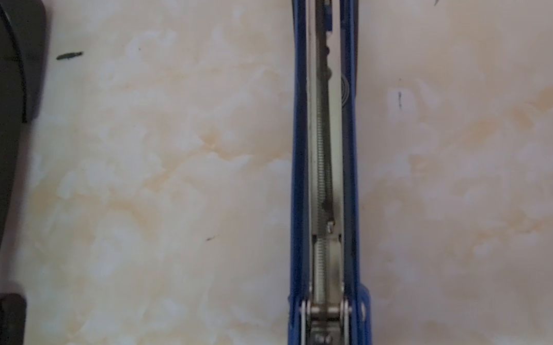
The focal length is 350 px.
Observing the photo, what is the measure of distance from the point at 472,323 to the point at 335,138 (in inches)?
3.40

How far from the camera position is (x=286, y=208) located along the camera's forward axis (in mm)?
150

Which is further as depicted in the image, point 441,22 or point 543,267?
point 441,22

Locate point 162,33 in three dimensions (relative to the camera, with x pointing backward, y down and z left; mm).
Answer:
(-179, -63, 53)

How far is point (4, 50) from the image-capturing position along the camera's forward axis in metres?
0.172

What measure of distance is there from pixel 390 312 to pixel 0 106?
18.3cm

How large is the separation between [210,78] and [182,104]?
0.017 meters

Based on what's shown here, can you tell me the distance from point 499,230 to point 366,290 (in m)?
0.058

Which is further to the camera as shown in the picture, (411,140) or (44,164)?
(44,164)

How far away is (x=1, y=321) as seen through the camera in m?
0.161

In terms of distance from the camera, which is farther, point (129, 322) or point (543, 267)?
point (129, 322)

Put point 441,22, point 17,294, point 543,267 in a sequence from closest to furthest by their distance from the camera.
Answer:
point 543,267, point 441,22, point 17,294

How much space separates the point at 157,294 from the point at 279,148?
7.8cm

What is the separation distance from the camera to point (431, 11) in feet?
0.494

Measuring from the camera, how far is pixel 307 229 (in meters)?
0.122

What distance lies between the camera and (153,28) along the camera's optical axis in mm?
180

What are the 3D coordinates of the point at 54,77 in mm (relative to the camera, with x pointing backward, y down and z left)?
(-187, -43, 106)

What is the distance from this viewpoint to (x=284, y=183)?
15.2 cm

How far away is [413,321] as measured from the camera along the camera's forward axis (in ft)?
0.428

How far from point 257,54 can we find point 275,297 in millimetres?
102

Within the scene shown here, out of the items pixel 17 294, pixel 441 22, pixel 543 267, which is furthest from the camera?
pixel 17 294

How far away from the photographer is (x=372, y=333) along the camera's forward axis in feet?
0.437

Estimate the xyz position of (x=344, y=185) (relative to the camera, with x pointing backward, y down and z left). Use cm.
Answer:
(-12.1, 0.4, -2.5)
